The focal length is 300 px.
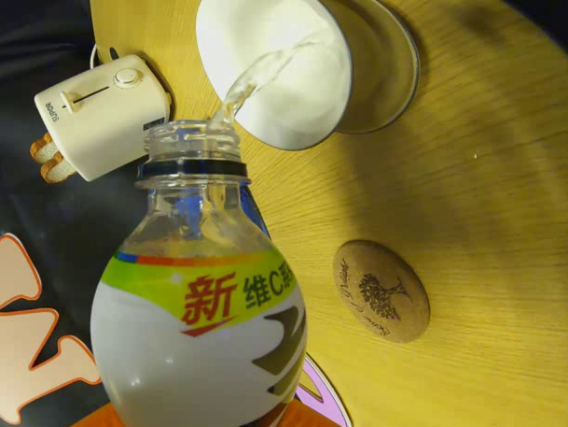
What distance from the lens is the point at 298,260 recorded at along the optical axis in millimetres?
328

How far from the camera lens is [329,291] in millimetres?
295

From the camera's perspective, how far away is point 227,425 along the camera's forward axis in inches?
2.46

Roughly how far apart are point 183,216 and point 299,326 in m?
0.050

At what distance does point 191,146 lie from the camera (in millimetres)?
85

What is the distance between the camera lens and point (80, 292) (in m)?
0.493

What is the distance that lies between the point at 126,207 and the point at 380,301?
56.2 cm

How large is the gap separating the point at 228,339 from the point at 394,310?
188 mm

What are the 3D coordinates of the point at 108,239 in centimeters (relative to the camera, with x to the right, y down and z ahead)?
(-36.8, 5.2, 55.1)

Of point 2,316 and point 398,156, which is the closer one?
point 398,156

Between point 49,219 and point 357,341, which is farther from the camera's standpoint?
point 49,219

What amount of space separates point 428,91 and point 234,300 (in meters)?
0.129

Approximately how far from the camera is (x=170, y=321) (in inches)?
2.47

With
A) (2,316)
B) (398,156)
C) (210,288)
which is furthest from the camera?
(2,316)

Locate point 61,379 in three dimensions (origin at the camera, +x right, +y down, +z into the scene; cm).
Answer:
(-47.4, 40.1, 41.6)

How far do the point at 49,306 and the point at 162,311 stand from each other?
617mm

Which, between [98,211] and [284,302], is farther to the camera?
[98,211]

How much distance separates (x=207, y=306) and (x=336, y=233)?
0.188 meters

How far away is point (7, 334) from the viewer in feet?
1.224

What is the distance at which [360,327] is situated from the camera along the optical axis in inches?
10.66

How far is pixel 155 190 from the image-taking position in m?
0.084

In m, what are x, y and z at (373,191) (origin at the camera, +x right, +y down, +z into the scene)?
(0.057, -0.018, 0.185)

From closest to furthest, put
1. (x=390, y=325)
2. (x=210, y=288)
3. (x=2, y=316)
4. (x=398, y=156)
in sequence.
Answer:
(x=210, y=288), (x=398, y=156), (x=390, y=325), (x=2, y=316)
